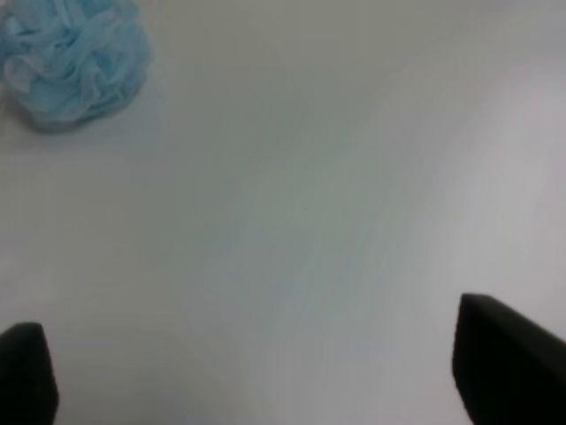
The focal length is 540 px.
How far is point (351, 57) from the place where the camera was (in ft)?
1.796

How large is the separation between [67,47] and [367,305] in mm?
311

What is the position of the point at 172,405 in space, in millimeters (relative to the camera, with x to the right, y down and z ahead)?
(-77, 121, 363)

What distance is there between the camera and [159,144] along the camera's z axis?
49.0 cm

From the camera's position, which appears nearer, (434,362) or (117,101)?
(434,362)

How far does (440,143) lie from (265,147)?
0.156 metres

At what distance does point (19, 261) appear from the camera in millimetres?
427

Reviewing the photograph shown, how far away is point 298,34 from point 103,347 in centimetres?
36.8

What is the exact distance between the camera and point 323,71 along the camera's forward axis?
1.766ft

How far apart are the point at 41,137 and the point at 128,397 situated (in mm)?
262

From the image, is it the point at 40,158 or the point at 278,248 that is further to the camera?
the point at 40,158

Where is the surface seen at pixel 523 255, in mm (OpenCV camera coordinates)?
(180, 24, 420)

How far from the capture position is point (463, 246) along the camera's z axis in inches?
16.73

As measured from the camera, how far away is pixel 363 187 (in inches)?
18.05

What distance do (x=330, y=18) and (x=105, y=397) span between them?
433mm

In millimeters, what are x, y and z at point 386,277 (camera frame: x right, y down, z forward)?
(75, 41, 412)

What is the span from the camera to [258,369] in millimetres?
375

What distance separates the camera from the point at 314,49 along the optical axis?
0.556 metres

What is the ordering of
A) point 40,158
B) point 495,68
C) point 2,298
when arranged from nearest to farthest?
point 2,298 → point 40,158 → point 495,68

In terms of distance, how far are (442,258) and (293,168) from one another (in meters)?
0.146

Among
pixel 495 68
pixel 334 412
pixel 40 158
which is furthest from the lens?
pixel 495 68

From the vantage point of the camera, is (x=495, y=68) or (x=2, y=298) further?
(x=495, y=68)

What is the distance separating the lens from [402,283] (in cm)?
40.8
